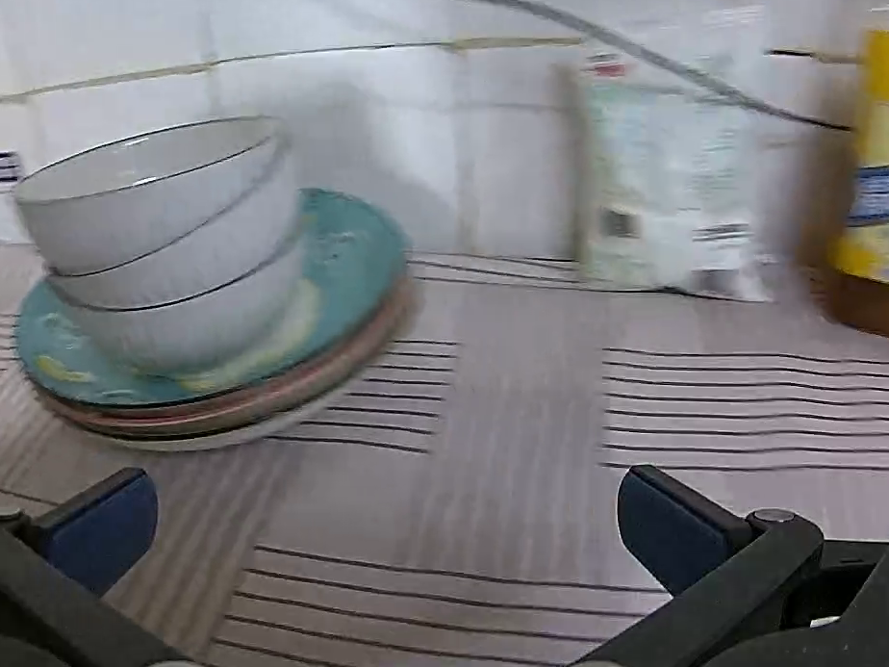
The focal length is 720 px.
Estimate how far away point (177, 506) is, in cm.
28.1
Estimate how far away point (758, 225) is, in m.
0.404
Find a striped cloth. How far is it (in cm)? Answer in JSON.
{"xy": [434, 525], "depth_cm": 26.3}
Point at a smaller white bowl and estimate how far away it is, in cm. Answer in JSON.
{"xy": [241, 238], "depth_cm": 28.0}
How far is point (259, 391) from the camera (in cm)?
28.8
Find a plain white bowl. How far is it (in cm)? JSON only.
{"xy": [103, 207], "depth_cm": 25.0}
